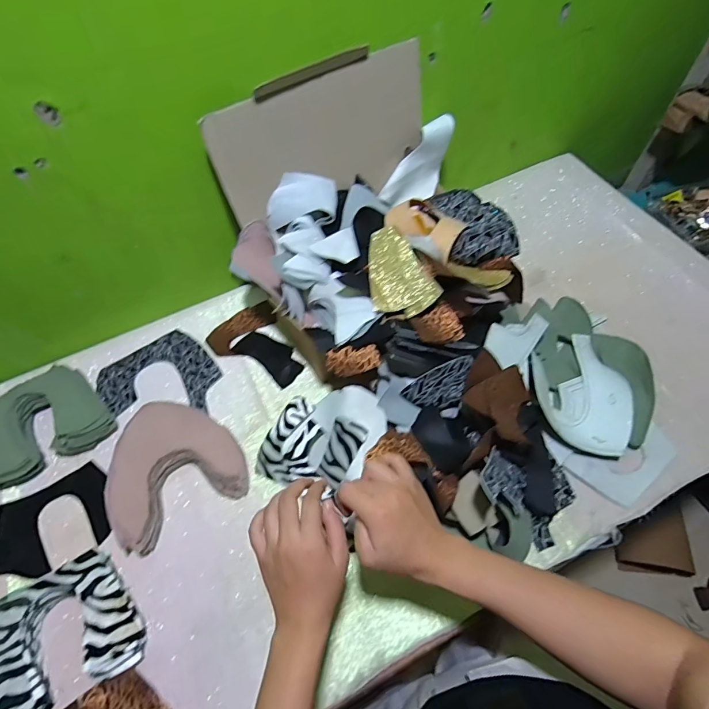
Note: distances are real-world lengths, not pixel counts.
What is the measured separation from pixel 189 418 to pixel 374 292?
12.40 inches

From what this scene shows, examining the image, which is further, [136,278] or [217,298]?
[217,298]

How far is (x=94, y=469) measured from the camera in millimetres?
571

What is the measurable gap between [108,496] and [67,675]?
0.198 meters

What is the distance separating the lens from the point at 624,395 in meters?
0.557

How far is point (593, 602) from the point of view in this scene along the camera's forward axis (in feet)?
1.083

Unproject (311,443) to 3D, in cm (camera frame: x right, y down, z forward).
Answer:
(-5.7, 11.7, 53.1)

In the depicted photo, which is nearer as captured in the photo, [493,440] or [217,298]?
[493,440]

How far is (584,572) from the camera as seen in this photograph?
1092 millimetres

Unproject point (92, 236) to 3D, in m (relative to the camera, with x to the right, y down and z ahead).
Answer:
(-0.352, -0.158, 0.543)

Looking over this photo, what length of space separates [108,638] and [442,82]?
82.7cm

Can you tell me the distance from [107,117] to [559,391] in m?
0.664

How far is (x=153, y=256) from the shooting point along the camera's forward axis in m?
0.609

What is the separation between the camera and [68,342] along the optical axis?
0.641 m

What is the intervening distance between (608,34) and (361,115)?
1.608 ft

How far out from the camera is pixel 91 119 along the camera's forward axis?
1.453 feet

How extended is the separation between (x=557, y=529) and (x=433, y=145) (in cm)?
57.0

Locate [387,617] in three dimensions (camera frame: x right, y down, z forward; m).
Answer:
(0.038, 0.304, 0.468)

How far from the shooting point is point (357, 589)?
0.487 m

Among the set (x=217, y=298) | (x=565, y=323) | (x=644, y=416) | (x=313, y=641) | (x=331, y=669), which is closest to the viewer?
(x=313, y=641)

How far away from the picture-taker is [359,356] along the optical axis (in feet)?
1.657

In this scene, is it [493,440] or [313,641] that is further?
[493,440]

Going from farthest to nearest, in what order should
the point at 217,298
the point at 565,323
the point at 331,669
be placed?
the point at 217,298 > the point at 565,323 > the point at 331,669
